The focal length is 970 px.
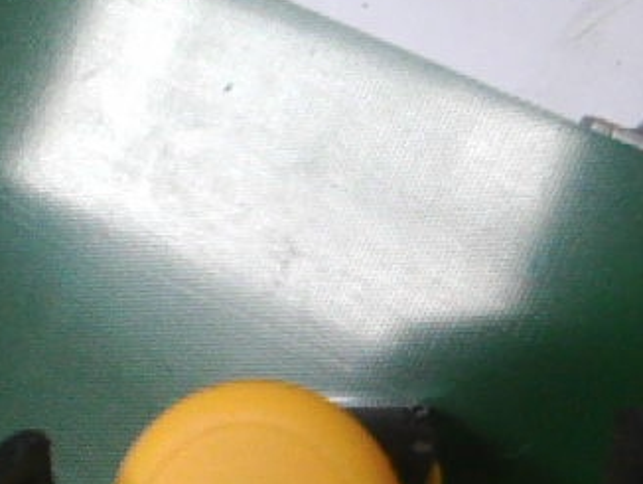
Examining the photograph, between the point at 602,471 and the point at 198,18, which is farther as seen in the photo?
the point at 198,18

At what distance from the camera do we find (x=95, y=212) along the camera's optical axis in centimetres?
20.3

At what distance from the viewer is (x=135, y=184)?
20.3 cm

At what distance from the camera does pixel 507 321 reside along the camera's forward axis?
187mm

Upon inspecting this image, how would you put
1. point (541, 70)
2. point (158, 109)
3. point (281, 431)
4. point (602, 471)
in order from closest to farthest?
point (281, 431), point (602, 471), point (158, 109), point (541, 70)

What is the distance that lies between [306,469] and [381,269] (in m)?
0.092

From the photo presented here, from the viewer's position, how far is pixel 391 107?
196mm

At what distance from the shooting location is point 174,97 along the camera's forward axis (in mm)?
204

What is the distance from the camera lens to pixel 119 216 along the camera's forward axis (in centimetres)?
20.3

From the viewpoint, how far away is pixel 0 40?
21.2cm

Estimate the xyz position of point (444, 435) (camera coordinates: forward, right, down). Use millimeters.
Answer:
(186, 24, 37)

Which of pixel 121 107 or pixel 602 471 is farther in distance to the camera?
pixel 121 107

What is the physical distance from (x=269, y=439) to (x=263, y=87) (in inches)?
4.35

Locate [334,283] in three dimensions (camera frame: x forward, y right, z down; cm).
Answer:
(19.3, 0.3, 0.8)

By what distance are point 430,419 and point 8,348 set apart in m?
0.088

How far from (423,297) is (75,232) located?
7.4cm

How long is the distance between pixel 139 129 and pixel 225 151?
20 mm

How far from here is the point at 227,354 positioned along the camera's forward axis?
195 mm

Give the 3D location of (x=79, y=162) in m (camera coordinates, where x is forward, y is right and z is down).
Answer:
(0.205, -0.051, -0.017)

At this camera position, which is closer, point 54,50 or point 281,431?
point 281,431

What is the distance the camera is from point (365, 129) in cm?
19.6

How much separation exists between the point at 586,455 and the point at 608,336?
0.88 inches

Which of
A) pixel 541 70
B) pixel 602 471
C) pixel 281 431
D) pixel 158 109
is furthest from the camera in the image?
pixel 541 70
